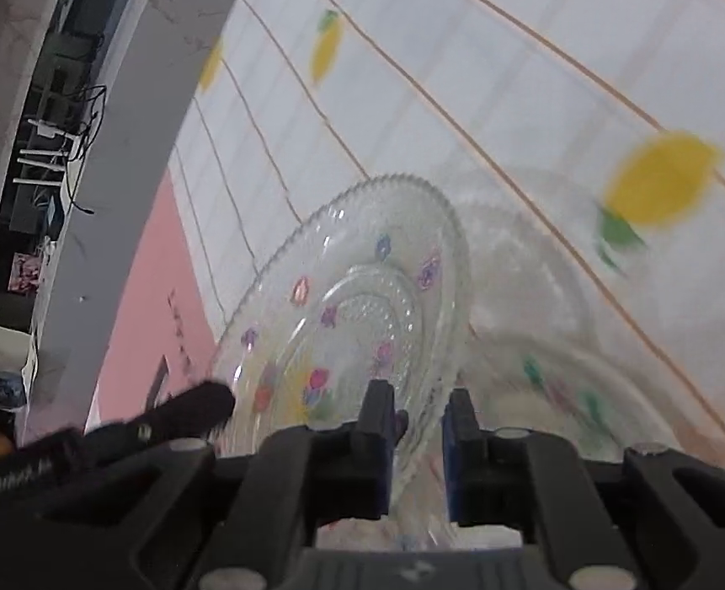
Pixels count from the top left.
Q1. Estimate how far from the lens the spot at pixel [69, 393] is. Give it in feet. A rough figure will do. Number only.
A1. 7

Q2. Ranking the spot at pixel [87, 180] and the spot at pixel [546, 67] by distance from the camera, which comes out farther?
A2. spot at pixel [87, 180]

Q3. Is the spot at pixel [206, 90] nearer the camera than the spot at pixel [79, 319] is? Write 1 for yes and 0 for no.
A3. 1

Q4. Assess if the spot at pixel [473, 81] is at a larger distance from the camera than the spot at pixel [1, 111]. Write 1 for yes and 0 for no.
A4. 0

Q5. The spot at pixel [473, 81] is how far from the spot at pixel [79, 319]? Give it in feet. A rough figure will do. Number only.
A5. 6

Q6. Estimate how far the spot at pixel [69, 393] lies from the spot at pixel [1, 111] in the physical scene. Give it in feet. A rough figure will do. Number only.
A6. 3

